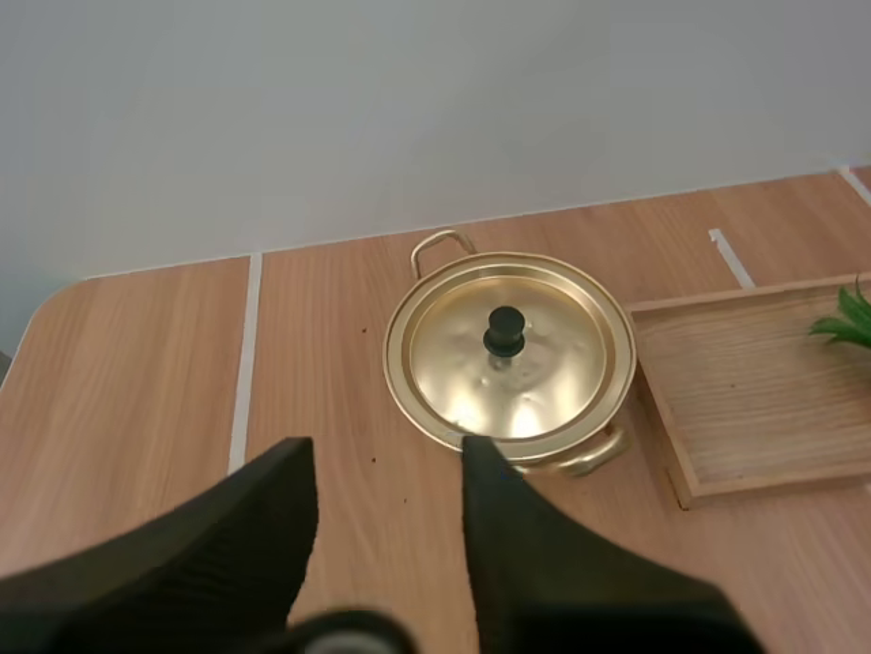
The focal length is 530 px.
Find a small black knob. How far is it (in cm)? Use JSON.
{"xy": [504, 339], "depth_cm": 33.9}
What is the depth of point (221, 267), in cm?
52.2
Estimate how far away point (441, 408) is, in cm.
34.0
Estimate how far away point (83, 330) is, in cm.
48.6
